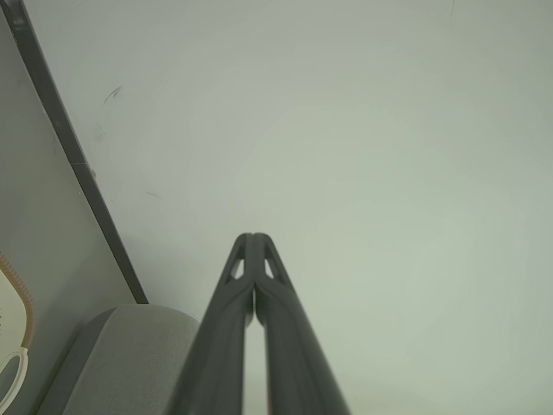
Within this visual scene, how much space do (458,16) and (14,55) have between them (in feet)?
3.218

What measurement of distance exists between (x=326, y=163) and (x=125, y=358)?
69.0cm

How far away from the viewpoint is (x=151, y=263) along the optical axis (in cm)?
90.8

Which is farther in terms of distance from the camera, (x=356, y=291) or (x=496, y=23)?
(x=356, y=291)

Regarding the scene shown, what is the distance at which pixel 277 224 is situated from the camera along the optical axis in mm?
845

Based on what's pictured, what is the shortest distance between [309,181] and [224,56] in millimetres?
370

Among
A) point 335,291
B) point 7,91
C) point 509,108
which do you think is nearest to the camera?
point 7,91

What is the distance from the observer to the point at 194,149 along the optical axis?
0.729 metres

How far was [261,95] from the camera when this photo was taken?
679 millimetres

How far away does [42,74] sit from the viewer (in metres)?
0.617

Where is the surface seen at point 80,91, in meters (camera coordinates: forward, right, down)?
(0.643, -0.467, -0.277)

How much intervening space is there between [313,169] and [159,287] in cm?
66.4

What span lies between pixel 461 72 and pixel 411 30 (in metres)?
0.159

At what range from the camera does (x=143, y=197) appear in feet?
2.589

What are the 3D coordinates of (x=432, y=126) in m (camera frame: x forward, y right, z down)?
(0.724, 0.384, -0.200)

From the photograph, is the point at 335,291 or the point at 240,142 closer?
the point at 240,142

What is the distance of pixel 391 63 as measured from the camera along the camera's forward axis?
0.659m

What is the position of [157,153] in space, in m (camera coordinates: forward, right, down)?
(0.728, -0.311, -0.143)

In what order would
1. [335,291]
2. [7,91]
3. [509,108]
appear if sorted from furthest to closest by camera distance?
[335,291] → [509,108] → [7,91]

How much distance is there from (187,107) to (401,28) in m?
0.507

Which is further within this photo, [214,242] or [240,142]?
[214,242]

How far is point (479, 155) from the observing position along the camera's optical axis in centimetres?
74.8

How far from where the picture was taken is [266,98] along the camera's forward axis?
683 mm
